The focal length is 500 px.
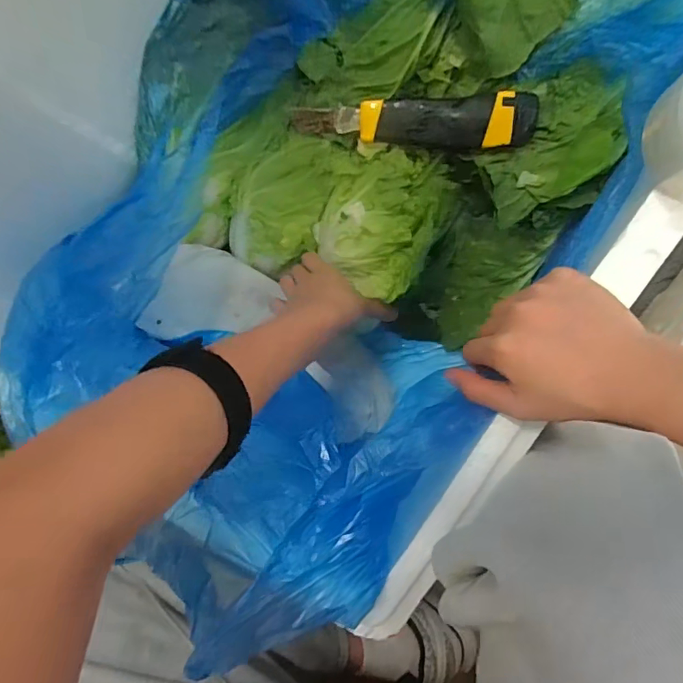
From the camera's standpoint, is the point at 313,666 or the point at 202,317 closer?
the point at 313,666

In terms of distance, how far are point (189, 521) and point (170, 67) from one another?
0.38 m

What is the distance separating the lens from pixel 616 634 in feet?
0.42

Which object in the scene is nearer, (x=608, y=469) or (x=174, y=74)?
(x=608, y=469)

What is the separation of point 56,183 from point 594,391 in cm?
41.2

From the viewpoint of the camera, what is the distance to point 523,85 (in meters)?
0.42

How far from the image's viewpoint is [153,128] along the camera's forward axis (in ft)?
1.60

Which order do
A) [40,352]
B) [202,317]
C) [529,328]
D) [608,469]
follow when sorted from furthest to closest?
[202,317] → [40,352] → [529,328] → [608,469]

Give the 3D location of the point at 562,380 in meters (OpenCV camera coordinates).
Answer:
(0.117, 0.021, 0.249)

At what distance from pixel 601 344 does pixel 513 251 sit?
0.823 ft

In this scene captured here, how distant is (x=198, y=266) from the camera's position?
523 mm

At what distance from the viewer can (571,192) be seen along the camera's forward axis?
41.1 cm

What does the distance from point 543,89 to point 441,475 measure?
329mm

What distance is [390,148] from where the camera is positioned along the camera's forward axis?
448 millimetres

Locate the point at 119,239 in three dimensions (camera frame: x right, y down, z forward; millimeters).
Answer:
(-178, -78, 443)

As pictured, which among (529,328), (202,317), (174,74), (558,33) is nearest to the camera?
(529,328)

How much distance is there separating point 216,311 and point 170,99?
0.602 ft

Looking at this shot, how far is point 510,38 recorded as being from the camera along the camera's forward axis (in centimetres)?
41.1

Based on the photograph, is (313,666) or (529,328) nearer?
(529,328)

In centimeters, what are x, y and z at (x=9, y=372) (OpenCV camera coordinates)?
(-19.3, 2.2, 31.5)

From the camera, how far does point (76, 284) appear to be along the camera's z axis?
1.306ft

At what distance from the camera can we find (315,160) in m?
0.45

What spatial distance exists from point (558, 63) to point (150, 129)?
350 millimetres
